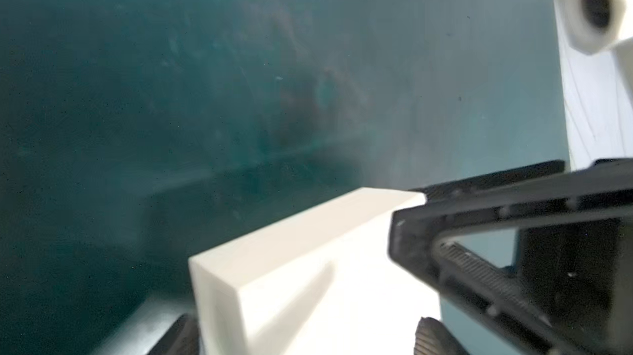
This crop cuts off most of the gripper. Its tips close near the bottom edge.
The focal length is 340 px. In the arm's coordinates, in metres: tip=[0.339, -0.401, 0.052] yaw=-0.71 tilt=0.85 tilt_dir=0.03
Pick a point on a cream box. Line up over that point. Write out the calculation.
Cream box: at (289, 273)
Going straight down, the gripper lands at: (308, 337)
Error right in the image: about -0.008 m
Error up in the image: about 0.018 m
Image right, in the arm's axes = (cos(yaw), sin(yaw)) = (cos(-0.71), sin(-0.71)) = (0.758, -0.652)
Image up, in the arm's axes = (-sin(yaw), cos(yaw)) = (0.652, 0.758)
Move = error right * image right + error up * image up = -0.008 * (0.758, -0.652) + 0.018 * (0.652, 0.758) = (0.006, 0.019) m
New position = tip + move = (0.339, -0.401) + (0.006, 0.019) = (0.345, -0.382) m
Distance to move = sqrt(0.006^2 + 0.019^2) = 0.01992 m
Lined up before moving (within 0.02 m)? 0.01992 < 0.02, so yes
